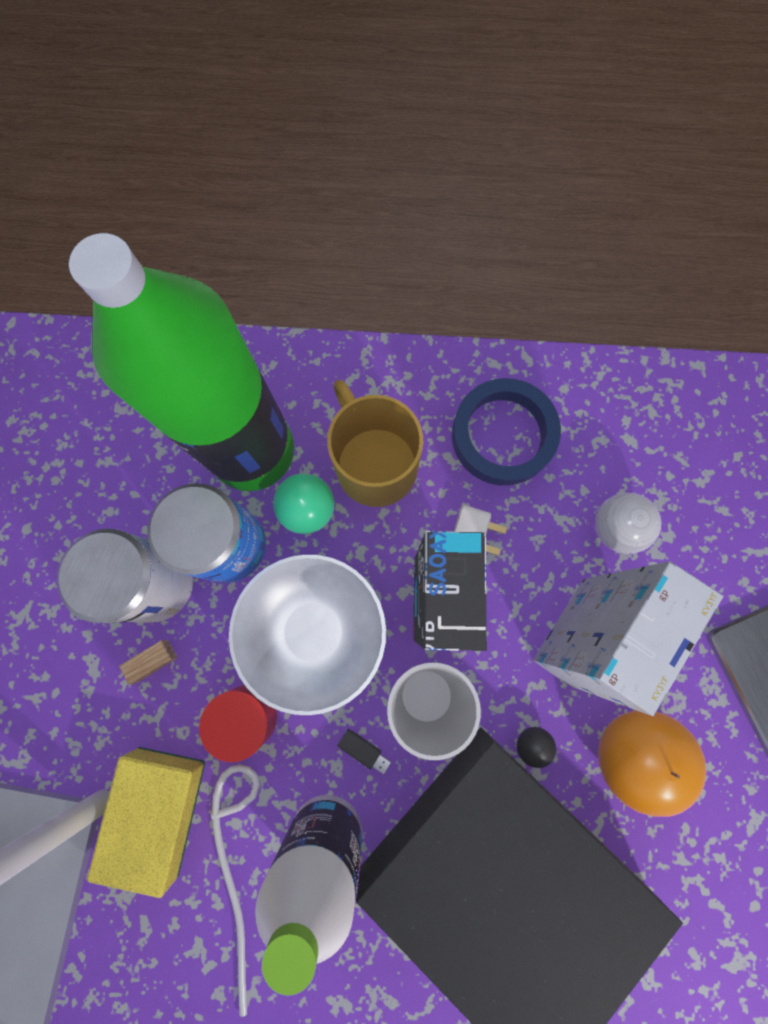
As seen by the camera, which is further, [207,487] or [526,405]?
[526,405]

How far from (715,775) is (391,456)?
41.9cm

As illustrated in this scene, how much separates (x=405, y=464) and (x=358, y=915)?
408 mm

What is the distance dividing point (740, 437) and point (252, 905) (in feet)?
2.09

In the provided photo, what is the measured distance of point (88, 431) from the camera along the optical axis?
0.59m

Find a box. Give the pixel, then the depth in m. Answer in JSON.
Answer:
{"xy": [629, 633], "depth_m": 0.377}

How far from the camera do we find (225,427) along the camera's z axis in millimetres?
407

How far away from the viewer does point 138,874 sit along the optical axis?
0.48m

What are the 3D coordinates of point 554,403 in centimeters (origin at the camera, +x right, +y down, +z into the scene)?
(17.4, -11.1, 59.1)

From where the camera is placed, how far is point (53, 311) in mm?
1524

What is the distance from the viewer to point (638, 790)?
460 mm

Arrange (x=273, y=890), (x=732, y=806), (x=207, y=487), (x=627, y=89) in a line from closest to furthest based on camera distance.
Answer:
(x=273, y=890), (x=207, y=487), (x=732, y=806), (x=627, y=89)

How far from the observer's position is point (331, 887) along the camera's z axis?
0.37 metres

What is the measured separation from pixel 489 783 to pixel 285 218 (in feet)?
5.06

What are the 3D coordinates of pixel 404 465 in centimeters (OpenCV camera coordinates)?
(2.0, -4.6, 57.6)

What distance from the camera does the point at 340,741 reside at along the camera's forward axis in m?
0.53

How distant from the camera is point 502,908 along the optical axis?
0.45 meters

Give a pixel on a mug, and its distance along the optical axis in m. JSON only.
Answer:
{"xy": [374, 447], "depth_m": 0.579}

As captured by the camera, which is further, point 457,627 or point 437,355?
point 437,355
